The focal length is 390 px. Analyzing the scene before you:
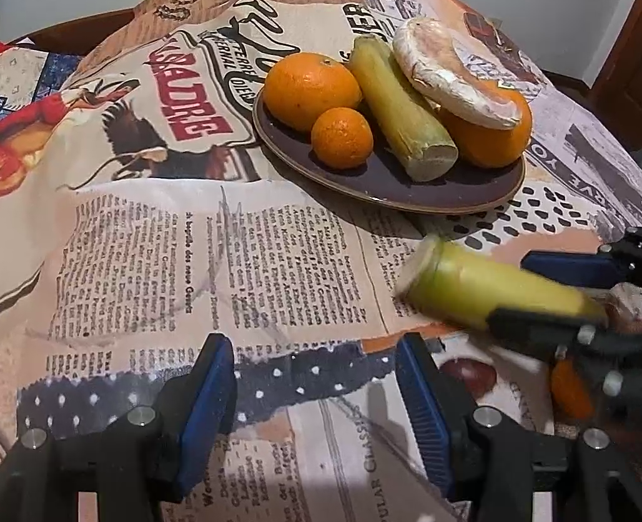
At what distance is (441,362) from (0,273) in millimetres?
246

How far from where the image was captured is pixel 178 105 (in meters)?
0.244

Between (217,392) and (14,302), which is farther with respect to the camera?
(14,302)

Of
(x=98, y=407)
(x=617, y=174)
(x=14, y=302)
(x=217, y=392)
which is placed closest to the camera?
(x=217, y=392)

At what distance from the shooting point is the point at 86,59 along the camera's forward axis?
15.93 inches

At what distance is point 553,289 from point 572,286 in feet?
0.062

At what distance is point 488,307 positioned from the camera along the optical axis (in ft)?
0.526

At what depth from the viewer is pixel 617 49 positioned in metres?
1.417

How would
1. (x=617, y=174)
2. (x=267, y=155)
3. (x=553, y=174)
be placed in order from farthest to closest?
(x=617, y=174)
(x=553, y=174)
(x=267, y=155)

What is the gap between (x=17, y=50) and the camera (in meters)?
0.543

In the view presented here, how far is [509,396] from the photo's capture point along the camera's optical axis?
0.154 metres

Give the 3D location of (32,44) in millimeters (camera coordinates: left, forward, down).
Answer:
(640, 567, -472)

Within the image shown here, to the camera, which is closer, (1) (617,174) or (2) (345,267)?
(2) (345,267)

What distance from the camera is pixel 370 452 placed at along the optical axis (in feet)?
0.444

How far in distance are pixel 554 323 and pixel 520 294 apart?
0.025 m

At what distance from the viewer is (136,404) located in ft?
0.414

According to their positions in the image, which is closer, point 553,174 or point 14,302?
point 14,302

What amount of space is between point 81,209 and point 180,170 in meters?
0.060

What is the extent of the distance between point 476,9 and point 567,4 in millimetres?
596

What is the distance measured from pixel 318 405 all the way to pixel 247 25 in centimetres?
36.1

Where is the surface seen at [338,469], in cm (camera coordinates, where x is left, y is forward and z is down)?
(-0.7, 12.9, 7.8)

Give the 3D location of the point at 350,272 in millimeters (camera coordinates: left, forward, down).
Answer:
(-15, 189, 6)

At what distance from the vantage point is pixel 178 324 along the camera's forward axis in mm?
151
